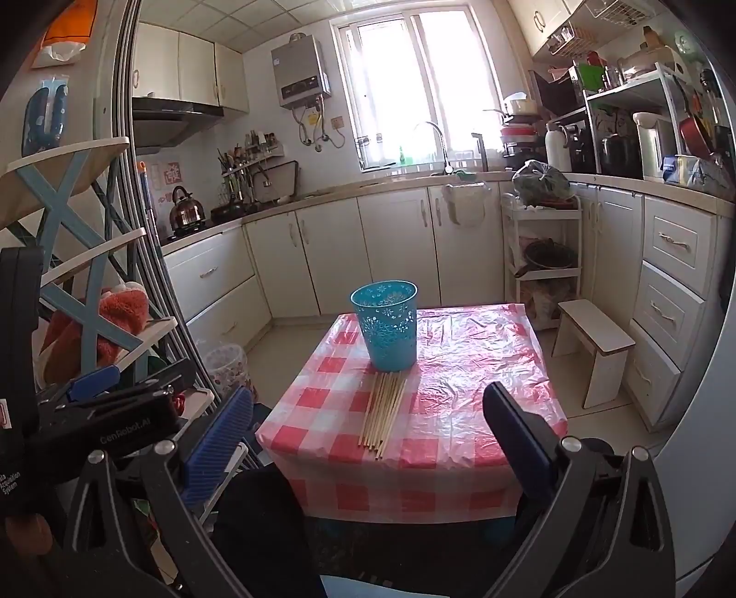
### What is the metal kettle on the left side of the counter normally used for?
It is normally used for boiling water.

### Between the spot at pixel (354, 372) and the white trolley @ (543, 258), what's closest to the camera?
The spot at pixel (354, 372)

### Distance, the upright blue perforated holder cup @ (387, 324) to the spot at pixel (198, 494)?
About 18.4in

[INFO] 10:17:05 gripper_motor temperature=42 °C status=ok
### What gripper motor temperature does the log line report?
The log line reports a gripper motor temperature of 42 °C.

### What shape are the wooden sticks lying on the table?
Long, thin and straight

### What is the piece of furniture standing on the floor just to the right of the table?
A small white stool

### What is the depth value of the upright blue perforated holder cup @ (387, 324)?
About 20.6in

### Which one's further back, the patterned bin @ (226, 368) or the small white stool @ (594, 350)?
The patterned bin

